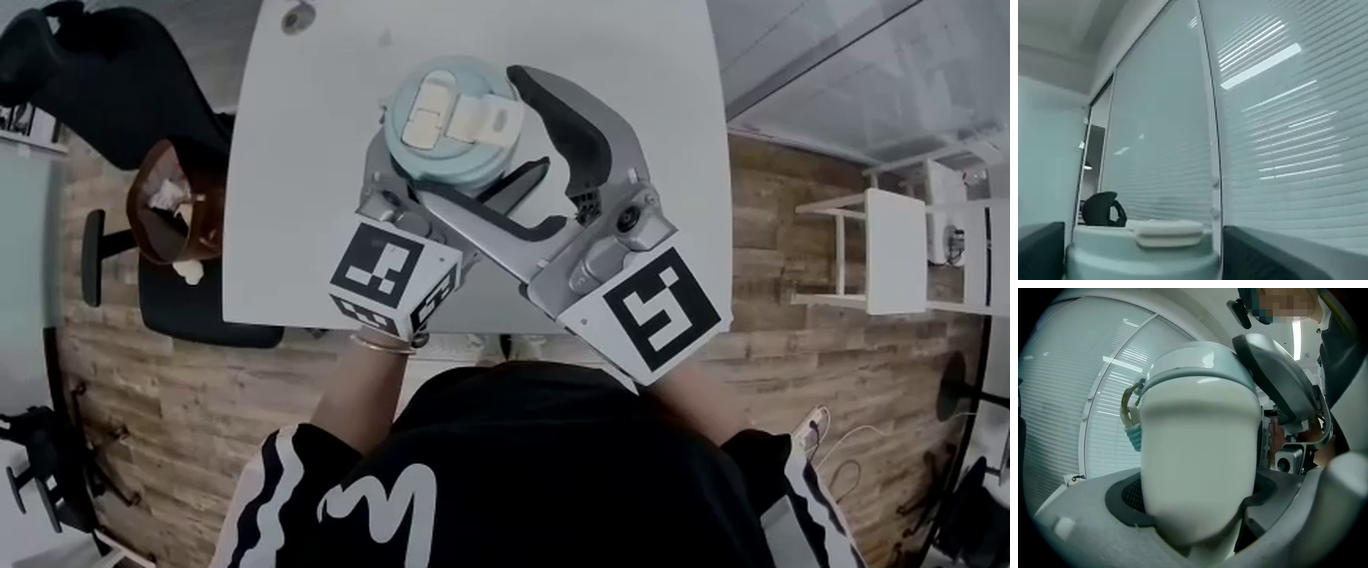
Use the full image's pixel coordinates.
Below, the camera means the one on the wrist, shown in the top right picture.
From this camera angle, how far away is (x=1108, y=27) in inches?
98.06

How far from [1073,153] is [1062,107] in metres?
0.666

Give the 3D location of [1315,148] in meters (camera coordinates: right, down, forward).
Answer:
(0.307, 0.022, 0.471)

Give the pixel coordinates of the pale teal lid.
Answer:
(1143, 277)

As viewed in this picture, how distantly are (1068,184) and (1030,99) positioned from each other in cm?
122.8

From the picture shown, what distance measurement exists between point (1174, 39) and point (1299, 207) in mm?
1008

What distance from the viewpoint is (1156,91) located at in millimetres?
1077

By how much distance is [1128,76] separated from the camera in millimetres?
1461

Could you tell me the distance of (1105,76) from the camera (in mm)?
1969

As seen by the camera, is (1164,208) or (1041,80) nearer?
(1164,208)

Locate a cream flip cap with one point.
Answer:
(1168, 230)

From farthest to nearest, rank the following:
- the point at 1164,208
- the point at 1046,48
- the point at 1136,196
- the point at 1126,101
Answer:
the point at 1046,48, the point at 1126,101, the point at 1136,196, the point at 1164,208

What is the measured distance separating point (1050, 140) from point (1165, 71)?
1.880 meters

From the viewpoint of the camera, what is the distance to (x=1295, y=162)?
1.644 ft

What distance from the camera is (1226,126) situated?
682 millimetres

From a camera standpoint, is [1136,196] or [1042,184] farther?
[1042,184]

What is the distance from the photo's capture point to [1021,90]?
1.801 m

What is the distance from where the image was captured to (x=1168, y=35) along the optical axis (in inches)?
43.82

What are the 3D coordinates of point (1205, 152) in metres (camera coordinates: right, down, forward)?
(0.047, 0.044, 0.714)
